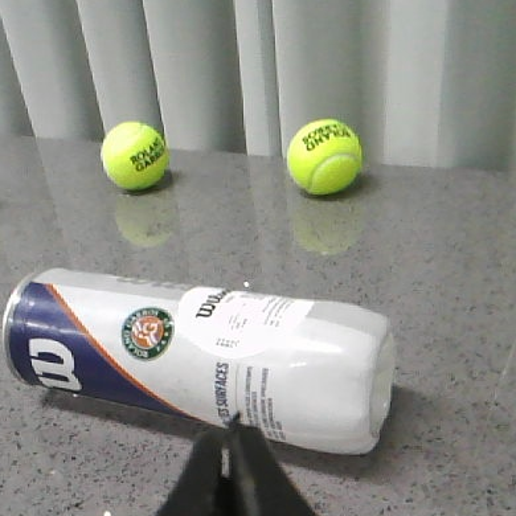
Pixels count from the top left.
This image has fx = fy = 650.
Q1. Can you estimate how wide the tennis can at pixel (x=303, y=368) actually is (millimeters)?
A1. I'd say 69 millimeters.

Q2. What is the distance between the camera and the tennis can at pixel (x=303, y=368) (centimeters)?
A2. It's about 30 centimeters away.

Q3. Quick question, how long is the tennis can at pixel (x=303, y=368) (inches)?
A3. I make the tennis can at pixel (x=303, y=368) about 8 inches.

